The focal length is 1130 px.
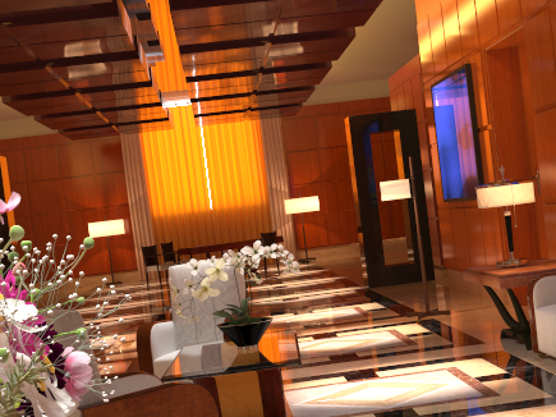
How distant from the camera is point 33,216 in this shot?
2753 cm

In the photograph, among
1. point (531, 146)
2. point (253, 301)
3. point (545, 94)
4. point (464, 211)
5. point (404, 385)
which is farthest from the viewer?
point (253, 301)

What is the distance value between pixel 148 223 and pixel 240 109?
5973 millimetres

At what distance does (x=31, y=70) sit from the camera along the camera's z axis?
1383cm

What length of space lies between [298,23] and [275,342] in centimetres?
646

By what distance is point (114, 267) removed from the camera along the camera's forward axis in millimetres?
27619

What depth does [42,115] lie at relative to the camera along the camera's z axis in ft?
63.9

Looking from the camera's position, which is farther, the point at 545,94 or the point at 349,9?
the point at 349,9

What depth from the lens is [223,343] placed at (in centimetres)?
704

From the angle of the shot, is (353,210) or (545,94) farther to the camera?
(353,210)

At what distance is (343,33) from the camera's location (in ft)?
45.8

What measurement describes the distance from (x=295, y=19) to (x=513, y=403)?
673 cm

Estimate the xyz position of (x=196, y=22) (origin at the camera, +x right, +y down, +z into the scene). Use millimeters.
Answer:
(-831, -1899, 11757)

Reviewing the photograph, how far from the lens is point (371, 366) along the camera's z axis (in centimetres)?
861

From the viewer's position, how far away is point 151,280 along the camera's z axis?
26674 millimetres

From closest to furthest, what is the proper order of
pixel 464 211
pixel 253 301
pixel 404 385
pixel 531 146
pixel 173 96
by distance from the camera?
1. pixel 404 385
2. pixel 531 146
3. pixel 464 211
4. pixel 253 301
5. pixel 173 96

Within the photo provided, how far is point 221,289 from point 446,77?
231 inches

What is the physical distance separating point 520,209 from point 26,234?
1812 cm

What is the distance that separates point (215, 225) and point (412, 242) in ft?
38.8

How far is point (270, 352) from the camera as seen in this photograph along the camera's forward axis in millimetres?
6289

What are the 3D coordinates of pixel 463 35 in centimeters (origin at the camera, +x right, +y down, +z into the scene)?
(200, -186, 1222)

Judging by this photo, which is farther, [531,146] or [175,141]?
[175,141]

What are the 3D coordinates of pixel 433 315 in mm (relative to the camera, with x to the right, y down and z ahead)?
(1612, 1103, 11603)
